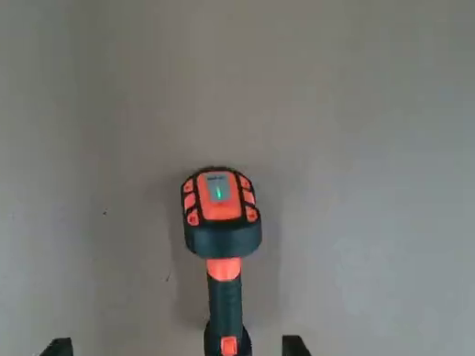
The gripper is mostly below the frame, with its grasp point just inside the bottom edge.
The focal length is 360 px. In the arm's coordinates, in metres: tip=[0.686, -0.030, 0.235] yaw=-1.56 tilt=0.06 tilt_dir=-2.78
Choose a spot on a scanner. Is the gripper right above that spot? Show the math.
Scanner: pixel (220, 259)
Spot straight below the gripper: (187, 249)
Offset right in the image ≈ 0.029 m
Offset up in the image ≈ -0.011 m
Image right, in the arm's axes = (cos(yaw), sin(yaw)) = (cos(-1.56), sin(-1.56)) = (0.011, -1.000)
Image up, in the arm's axes = (-sin(yaw), cos(yaw)) = (1.000, 0.011)
Move = offset right × image right + offset up × image up = 0.029 × (0.011, -1.000) + (-0.011) × (1.000, 0.011) = (-0.011, -0.029) m
Goal = tip + move = (0.686, -0.030) + (-0.011, -0.029) = (0.675, -0.059) m
Distance to move = √((-0.011)² + (-0.029)²) = 0.031 m
Lined up (within 0.02 m)? 0.031 ≥ 0.02, so no
